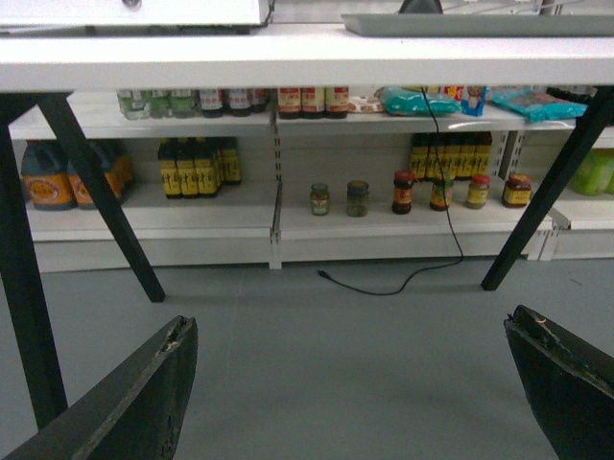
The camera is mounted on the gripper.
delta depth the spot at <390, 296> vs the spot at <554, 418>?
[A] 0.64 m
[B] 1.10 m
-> B
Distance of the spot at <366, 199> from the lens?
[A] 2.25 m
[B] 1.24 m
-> B
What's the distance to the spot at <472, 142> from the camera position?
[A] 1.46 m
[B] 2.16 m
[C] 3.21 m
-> A
